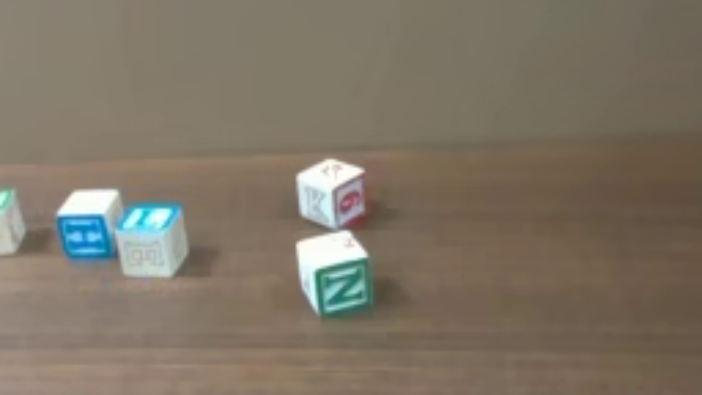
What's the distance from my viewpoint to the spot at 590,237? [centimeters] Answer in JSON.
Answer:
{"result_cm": 50.8}
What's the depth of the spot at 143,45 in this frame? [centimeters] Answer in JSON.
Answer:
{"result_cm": 62.4}
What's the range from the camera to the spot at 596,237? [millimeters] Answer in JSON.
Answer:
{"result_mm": 508}
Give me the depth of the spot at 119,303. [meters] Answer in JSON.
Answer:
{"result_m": 0.482}
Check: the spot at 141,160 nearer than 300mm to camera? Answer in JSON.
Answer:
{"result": false}
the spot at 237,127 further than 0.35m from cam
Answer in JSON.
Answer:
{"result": true}
